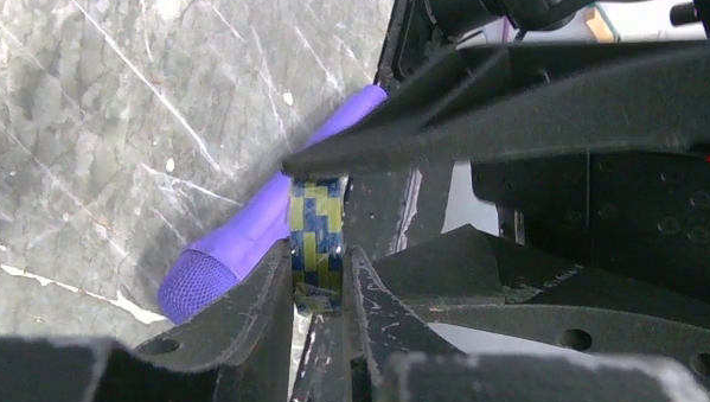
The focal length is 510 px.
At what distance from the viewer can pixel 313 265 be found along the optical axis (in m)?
0.133

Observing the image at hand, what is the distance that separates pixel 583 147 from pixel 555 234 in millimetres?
57

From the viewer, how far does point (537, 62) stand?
154 millimetres

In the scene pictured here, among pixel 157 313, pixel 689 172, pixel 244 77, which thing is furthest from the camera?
pixel 244 77

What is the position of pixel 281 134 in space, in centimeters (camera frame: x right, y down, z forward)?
(-5.3, -4.7, 36.4)

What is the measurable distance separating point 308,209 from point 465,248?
7.0 centimetres

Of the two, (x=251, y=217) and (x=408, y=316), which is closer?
(x=408, y=316)

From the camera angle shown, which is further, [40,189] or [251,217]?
[251,217]

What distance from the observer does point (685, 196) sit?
139 mm

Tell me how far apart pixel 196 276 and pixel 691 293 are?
0.703 ft

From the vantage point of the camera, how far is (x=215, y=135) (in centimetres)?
32.7

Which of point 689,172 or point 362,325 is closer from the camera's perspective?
point 362,325

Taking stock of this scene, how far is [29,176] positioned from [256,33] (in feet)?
0.585

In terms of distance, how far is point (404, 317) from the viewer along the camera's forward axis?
0.091 meters

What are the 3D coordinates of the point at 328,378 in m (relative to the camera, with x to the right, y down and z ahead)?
(-0.019, 0.126, 0.365)

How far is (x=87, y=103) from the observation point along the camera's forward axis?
0.274 m

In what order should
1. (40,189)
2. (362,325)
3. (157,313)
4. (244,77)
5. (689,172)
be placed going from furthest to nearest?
(244,77), (157,313), (40,189), (689,172), (362,325)

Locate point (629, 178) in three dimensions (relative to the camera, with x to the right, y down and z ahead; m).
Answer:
(0.080, -0.007, 0.150)

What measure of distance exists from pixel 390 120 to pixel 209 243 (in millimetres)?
157

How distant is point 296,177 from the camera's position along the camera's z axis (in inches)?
5.74

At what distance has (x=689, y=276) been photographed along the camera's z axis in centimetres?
14.4

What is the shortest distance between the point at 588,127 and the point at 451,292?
2.45 inches

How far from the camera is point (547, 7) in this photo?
1.352ft
